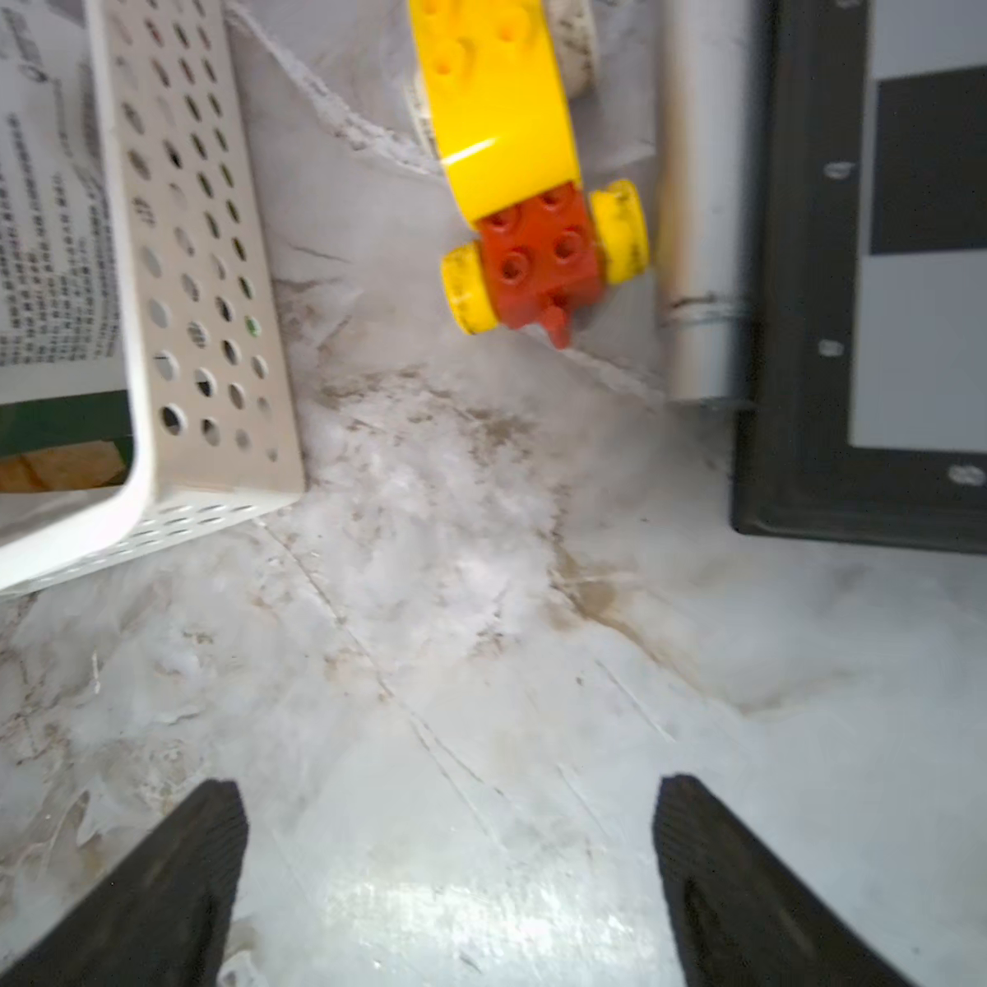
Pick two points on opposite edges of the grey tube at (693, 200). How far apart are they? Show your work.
True size ≈ 2.5 cm
Opposite edges: (657, 199), (753, 202)
Size in the image = √((753 - 657)² + (202 - 199)²) = 96 px
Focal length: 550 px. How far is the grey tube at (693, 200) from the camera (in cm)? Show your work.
Depth = focal length × true size / size in the image = 550 × 2.5 / 96 = 14.3 cm
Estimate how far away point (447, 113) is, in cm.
13.6
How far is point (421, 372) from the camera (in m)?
0.205
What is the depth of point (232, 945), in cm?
20.9
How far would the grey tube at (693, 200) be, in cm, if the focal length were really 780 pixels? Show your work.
Depth = focal length × true size / size in the image = 780 × 2.5 / 96 = 20.3 cm
